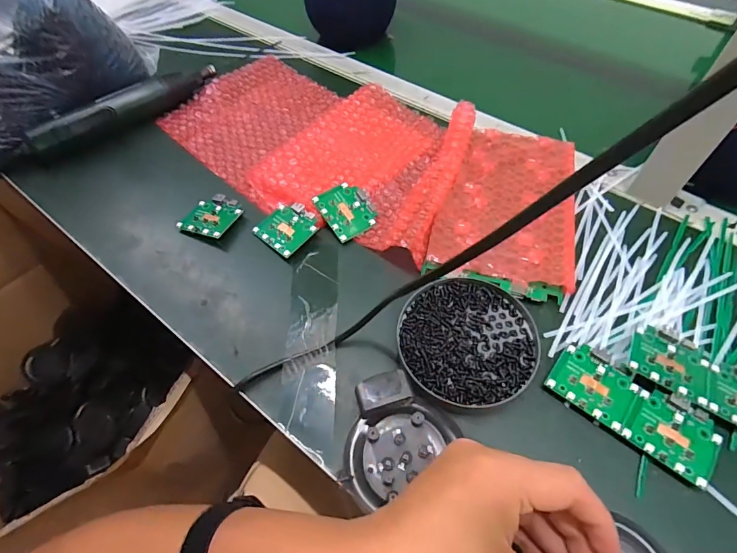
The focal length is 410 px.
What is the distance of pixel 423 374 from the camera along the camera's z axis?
317 millimetres

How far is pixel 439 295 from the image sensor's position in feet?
1.173

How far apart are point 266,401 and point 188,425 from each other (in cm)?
22.3

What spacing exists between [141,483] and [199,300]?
0.800ft

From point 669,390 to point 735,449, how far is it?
58mm

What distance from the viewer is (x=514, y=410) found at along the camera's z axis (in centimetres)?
32.1

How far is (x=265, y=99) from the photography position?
0.537 meters

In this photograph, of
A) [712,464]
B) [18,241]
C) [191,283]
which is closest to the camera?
[712,464]

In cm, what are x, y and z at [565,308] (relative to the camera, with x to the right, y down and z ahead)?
(17.6, 2.9, 36.4)

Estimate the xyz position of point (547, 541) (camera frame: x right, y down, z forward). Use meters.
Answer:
(0.101, 0.150, 0.229)

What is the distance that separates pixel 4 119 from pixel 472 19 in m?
0.688

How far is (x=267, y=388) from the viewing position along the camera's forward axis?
333 mm

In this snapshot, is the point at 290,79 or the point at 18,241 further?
the point at 18,241

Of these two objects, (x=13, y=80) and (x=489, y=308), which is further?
(x=13, y=80)

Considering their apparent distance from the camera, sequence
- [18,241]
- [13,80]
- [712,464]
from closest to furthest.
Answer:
[712,464], [13,80], [18,241]

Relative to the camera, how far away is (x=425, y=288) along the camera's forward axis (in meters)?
0.361

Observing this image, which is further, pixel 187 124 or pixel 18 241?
pixel 18 241

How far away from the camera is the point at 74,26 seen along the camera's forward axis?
18.15 inches

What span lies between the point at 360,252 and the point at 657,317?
10.61 inches

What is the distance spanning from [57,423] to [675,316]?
3.616 feet

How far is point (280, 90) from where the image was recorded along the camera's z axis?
21.82 inches

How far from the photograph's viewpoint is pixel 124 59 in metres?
0.528

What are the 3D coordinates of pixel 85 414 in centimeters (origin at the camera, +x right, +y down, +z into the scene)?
(-60.9, 29.7, 87.2)
